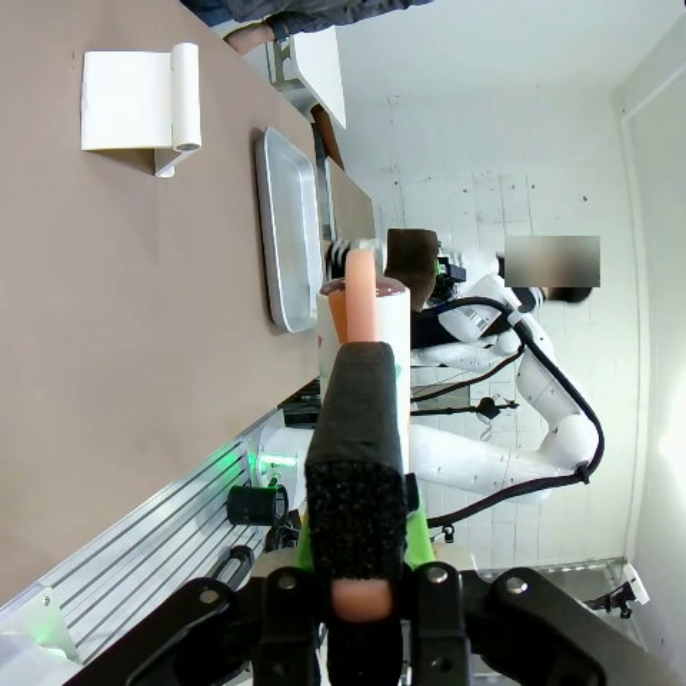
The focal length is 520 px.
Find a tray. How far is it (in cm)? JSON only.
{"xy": [285, 170], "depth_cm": 97.2}
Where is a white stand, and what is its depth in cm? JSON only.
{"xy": [142, 96], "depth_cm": 42.2}
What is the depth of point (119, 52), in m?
0.409
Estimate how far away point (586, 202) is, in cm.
336.4
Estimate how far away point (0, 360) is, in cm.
31.9
